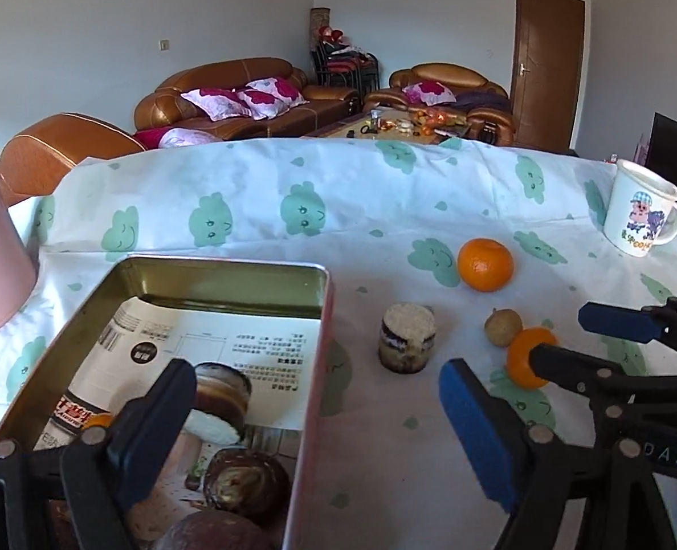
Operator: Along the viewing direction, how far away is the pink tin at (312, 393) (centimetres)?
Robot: 13.5
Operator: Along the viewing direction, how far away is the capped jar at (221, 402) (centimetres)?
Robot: 14.7
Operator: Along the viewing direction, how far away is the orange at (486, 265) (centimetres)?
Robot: 24.6
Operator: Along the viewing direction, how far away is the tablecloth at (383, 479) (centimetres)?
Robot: 14.5
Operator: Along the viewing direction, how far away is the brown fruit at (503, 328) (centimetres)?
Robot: 20.4
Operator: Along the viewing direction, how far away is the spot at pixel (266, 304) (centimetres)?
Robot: 23.0
